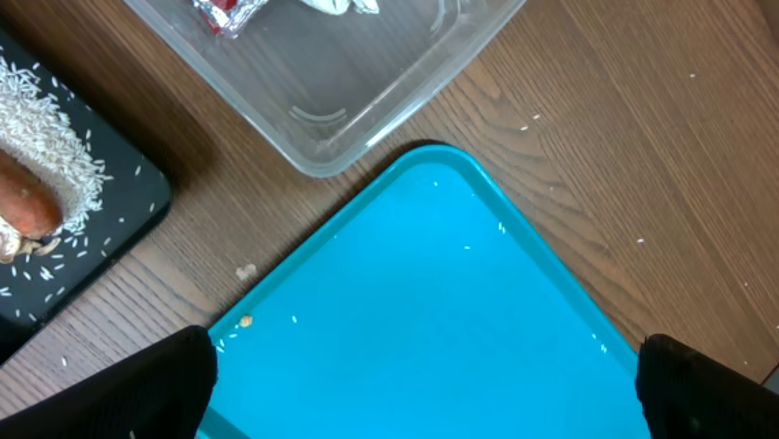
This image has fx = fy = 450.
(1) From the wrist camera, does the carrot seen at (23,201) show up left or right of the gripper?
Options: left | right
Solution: left
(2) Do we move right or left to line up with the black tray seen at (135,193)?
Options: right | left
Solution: left
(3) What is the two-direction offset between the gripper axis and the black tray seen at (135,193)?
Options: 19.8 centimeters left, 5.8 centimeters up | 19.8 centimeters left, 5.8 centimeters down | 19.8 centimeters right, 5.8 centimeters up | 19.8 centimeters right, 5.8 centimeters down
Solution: 19.8 centimeters left, 5.8 centimeters down
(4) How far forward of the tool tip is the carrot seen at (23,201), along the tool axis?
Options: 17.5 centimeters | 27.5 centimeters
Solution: 17.5 centimeters
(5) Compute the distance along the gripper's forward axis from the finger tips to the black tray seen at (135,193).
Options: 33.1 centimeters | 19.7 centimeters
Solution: 19.7 centimeters
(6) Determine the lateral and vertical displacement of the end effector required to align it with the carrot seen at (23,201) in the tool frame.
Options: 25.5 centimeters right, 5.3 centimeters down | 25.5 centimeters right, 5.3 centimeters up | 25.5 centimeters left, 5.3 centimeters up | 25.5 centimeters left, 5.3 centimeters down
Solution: 25.5 centimeters left, 5.3 centimeters down
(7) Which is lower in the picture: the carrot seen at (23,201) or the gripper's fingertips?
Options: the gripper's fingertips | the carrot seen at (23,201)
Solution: the gripper's fingertips
